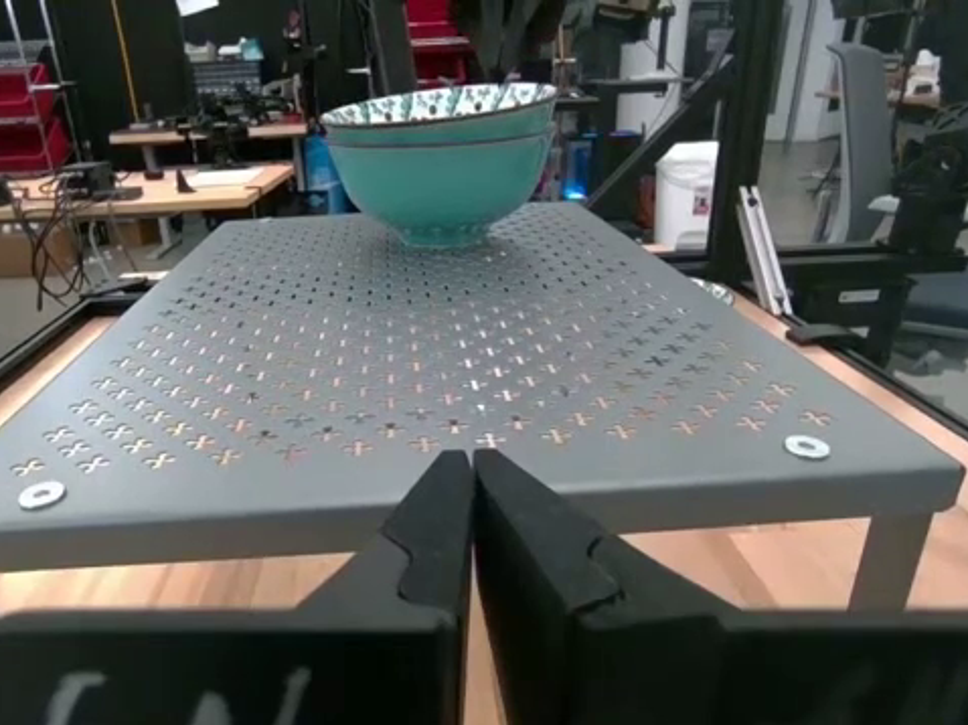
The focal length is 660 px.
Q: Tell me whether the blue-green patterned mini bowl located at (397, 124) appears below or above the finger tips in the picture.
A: above
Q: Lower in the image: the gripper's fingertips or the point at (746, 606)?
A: the point at (746, 606)
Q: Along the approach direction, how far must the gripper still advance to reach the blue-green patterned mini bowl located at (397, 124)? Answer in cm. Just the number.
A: 20.6
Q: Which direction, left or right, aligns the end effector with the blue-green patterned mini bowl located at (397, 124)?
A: left
